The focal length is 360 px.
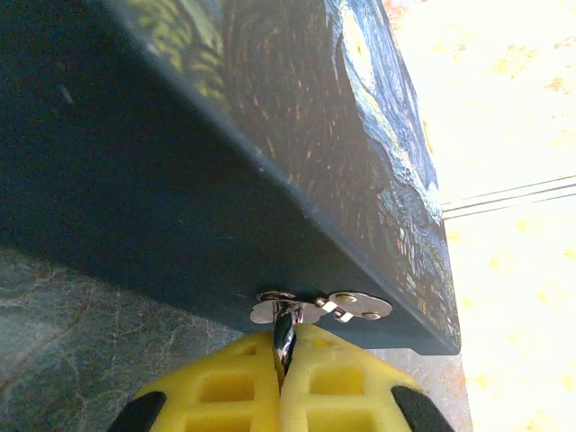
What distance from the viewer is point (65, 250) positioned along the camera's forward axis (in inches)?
3.17

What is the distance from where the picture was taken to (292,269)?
0.073m

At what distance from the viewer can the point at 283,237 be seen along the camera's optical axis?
0.201 feet

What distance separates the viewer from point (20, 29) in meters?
0.033

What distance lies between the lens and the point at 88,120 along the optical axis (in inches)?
1.62

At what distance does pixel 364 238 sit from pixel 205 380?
0.042 m

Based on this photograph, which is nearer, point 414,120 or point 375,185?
point 375,185

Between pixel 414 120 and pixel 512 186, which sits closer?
pixel 414 120

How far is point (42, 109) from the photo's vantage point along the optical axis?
4.1 centimetres

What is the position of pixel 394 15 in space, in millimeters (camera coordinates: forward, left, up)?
(405, -128, 232)

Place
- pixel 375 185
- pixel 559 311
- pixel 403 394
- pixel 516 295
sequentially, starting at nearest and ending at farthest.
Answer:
pixel 403 394, pixel 375 185, pixel 559 311, pixel 516 295

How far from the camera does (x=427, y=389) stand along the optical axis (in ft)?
1.231

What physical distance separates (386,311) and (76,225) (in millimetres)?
73

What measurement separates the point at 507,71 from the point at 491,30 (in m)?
0.077

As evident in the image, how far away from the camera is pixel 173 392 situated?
0.204ft

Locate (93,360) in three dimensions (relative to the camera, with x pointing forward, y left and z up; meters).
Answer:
(0.092, 0.050, -0.038)

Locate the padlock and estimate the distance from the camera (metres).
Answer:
(284, 326), 0.084 metres

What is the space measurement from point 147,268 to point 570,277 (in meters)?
0.777
